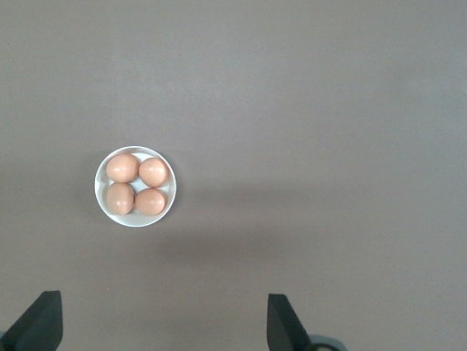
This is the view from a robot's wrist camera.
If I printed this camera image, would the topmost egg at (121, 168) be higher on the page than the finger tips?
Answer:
Yes.
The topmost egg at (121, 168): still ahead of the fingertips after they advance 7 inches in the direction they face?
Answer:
Yes.
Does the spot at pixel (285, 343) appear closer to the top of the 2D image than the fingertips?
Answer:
No.
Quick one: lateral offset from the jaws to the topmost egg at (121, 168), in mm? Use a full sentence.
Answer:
The left/right displacement of the topmost egg at (121, 168) relative to the tool tip is 86 millimetres left.
